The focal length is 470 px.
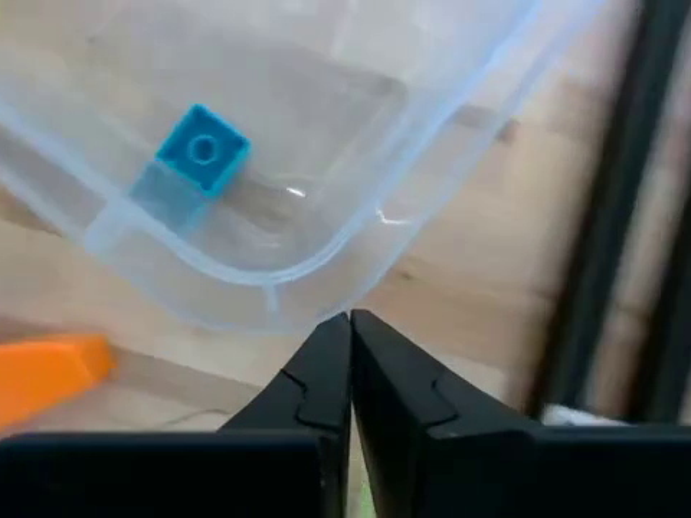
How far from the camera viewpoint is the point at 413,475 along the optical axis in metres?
0.07

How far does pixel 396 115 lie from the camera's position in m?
0.25

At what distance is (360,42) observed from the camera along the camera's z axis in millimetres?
248

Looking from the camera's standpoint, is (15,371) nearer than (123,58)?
Yes

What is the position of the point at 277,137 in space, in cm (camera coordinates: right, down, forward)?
(-3.6, -6.3, 24.2)

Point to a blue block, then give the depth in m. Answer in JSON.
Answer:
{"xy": [200, 151], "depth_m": 0.215}

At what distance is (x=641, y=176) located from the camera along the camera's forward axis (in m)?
0.26

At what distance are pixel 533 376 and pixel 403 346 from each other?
197mm

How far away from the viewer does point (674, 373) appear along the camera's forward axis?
25.0cm

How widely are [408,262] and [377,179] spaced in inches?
1.84

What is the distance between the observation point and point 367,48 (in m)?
0.25

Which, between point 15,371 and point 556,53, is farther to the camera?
point 556,53

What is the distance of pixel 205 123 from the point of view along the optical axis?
0.21 meters

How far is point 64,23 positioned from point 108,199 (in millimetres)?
93

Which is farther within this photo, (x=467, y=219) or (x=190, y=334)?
(x=467, y=219)

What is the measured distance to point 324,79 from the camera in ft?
0.81

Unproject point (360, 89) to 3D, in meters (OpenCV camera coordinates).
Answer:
(0.008, -0.089, 0.248)

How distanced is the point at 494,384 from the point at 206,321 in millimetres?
156
